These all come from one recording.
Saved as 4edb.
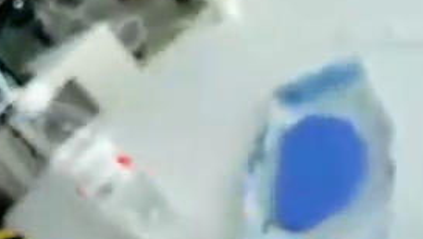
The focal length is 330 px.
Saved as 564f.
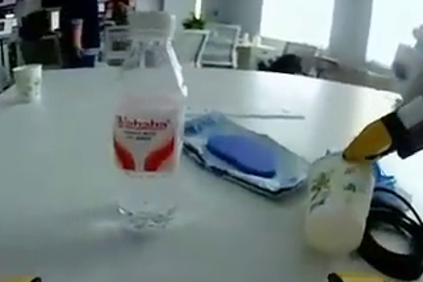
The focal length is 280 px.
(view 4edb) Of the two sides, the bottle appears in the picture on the left.
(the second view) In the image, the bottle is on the left.
